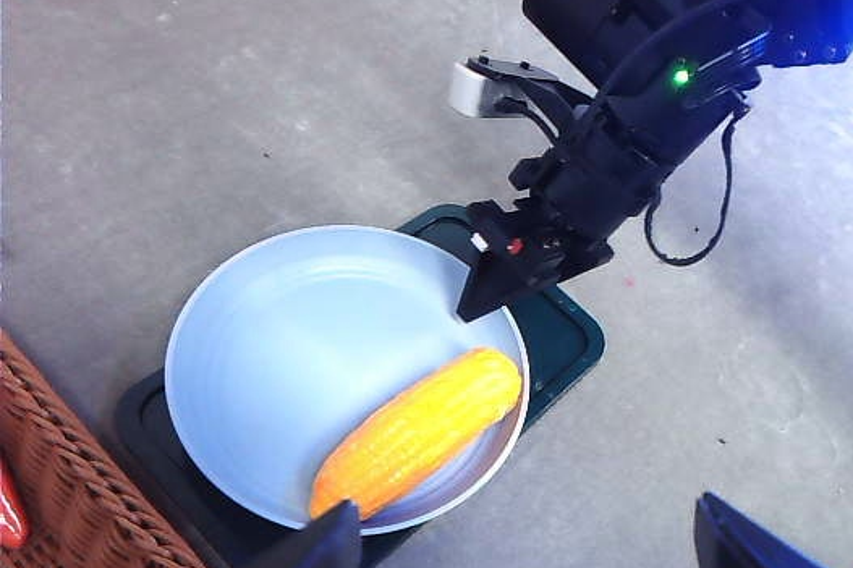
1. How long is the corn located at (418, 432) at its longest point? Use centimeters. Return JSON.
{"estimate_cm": 13.7}
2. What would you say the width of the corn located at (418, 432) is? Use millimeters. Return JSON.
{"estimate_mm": 46}
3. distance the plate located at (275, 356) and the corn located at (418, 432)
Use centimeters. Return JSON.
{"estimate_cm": 11.3}
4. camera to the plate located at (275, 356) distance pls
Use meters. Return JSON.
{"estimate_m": 0.446}
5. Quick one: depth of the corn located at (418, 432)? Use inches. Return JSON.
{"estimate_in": 15.6}
